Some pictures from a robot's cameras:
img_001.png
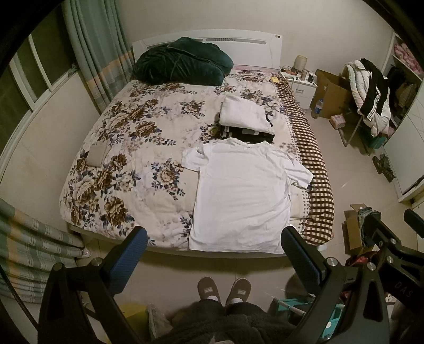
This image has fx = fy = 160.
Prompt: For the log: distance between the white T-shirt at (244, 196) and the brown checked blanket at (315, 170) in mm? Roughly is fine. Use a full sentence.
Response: Going straight from the white T-shirt at (244, 196) to the brown checked blanket at (315, 170) covers 419 millimetres.

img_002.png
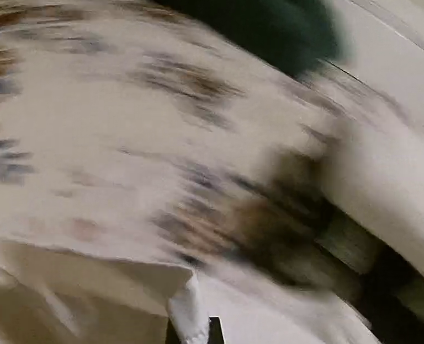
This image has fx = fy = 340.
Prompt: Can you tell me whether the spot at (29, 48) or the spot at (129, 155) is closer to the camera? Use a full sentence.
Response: From the camera's viewpoint, the closer of the spot at (29, 48) and the spot at (129, 155) is the spot at (129, 155).

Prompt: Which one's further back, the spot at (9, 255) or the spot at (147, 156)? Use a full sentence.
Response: For the spot at (9, 255) versus the spot at (147, 156), the deeper object is the spot at (147, 156).

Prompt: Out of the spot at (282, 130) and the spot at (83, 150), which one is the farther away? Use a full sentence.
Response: Between the spot at (282, 130) and the spot at (83, 150), the object deeper in the scene is the spot at (282, 130).

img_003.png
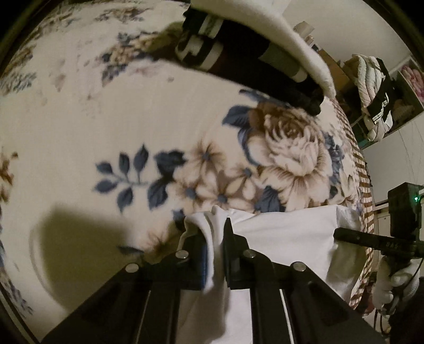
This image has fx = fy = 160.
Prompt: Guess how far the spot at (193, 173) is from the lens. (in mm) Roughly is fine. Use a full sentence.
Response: The distance between the lens and the spot at (193, 173) is 152 millimetres.

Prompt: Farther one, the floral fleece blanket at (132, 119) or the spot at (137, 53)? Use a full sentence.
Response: Of the two, the floral fleece blanket at (132, 119) and the spot at (137, 53), the farther is the spot at (137, 53).

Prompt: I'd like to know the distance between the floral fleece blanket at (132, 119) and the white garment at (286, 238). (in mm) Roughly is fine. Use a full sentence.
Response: The floral fleece blanket at (132, 119) and the white garment at (286, 238) are 205 millimetres apart.

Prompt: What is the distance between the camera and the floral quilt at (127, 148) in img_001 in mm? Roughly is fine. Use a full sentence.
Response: The camera sees the floral quilt at (127, 148) in img_001 at a depth of 828 millimetres.

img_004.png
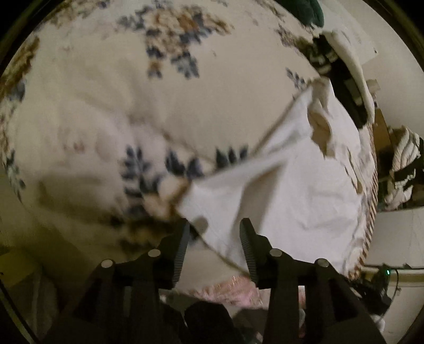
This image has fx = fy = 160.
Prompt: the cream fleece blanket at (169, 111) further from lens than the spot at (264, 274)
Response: Yes.

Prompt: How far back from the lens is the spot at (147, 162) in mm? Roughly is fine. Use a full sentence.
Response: The spot at (147, 162) lies at roughly 129 millimetres from the camera.

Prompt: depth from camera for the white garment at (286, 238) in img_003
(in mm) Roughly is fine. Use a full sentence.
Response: In camera coordinates, the white garment at (286, 238) in img_003 has a depth of 152 millimetres.

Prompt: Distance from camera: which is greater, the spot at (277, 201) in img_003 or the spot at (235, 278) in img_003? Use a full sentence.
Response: Of the spot at (277, 201) in img_003 and the spot at (235, 278) in img_003, the one farther from the camera is the spot at (277, 201) in img_003.

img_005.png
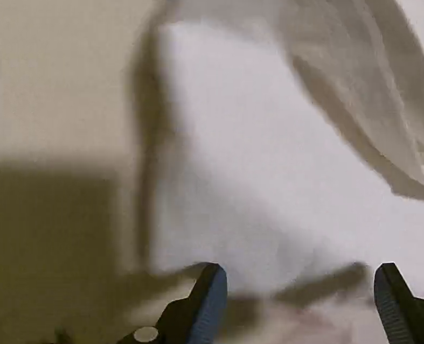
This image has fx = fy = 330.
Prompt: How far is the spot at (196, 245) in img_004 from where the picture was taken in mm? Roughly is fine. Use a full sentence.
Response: The spot at (196, 245) in img_004 sits 138 millimetres from the camera.

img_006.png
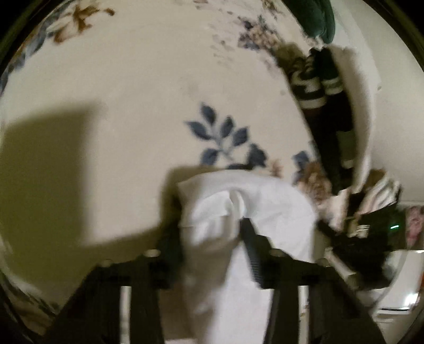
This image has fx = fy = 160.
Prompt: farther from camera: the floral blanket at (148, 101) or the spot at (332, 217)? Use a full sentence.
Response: Measured from the camera, the farther of the floral blanket at (148, 101) and the spot at (332, 217) is the spot at (332, 217).

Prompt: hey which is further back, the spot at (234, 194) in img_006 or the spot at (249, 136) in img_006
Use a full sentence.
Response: Given the spot at (234, 194) in img_006 and the spot at (249, 136) in img_006, the farther one from the lens is the spot at (249, 136) in img_006.

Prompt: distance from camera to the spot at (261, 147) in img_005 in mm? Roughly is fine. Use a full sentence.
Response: The distance between the camera and the spot at (261, 147) in img_005 comes out to 154 millimetres.

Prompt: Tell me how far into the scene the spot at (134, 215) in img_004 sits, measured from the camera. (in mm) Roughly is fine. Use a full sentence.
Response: Relative to the camera, the spot at (134, 215) in img_004 sits at a depth of 122 millimetres.

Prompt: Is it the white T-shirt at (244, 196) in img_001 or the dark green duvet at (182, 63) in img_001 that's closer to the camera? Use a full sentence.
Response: Depth-wise, of the white T-shirt at (244, 196) in img_001 and the dark green duvet at (182, 63) in img_001, the nearer is the white T-shirt.

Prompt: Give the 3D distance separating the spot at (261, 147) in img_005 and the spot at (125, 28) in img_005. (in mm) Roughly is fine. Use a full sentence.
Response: The Euclidean distance from the spot at (261, 147) in img_005 to the spot at (125, 28) in img_005 measures 95 millimetres.

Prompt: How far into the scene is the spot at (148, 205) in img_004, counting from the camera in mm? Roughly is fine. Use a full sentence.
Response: The distance from the camera to the spot at (148, 205) in img_004 is 126 millimetres.

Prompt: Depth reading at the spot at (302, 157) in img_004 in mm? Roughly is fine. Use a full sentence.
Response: Measured from the camera, the spot at (302, 157) in img_004 is 204 millimetres away.

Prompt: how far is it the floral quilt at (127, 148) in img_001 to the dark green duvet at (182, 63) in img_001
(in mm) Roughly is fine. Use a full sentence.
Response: From the floral quilt at (127, 148) in img_001 to the dark green duvet at (182, 63) in img_001 it is 917 millimetres.

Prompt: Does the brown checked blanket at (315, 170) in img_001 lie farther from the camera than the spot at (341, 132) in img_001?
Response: No.

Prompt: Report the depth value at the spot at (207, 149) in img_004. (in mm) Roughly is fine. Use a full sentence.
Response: Looking through the camera, the spot at (207, 149) in img_004 is about 151 millimetres away.

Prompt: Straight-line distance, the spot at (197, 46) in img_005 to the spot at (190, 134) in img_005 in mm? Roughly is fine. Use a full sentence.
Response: The straight-line distance between the spot at (197, 46) in img_005 and the spot at (190, 134) in img_005 is 45 millimetres.

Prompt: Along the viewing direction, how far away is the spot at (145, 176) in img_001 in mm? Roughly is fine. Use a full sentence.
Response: Looking through the camera, the spot at (145, 176) in img_001 is about 736 millimetres away.

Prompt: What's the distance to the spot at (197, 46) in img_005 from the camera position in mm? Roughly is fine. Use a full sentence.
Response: The z-distance from the camera to the spot at (197, 46) in img_005 is 157 millimetres.

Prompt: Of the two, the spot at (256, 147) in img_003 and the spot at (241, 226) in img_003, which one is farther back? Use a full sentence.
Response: Between the spot at (256, 147) in img_003 and the spot at (241, 226) in img_003, the object deeper in the scene is the spot at (256, 147) in img_003.

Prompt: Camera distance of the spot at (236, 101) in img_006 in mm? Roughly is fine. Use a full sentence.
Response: The range from the camera to the spot at (236, 101) in img_006 is 143 millimetres.

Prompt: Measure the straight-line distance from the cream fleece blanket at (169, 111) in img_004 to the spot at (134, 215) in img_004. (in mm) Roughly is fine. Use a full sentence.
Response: A straight line from the cream fleece blanket at (169, 111) in img_004 to the spot at (134, 215) in img_004 would be 100 millimetres long.

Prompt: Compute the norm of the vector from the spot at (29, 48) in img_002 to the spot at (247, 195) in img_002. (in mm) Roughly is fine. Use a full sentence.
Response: The estimated distance from the spot at (247, 195) in img_002 to the spot at (29, 48) in img_002 is 397 millimetres.

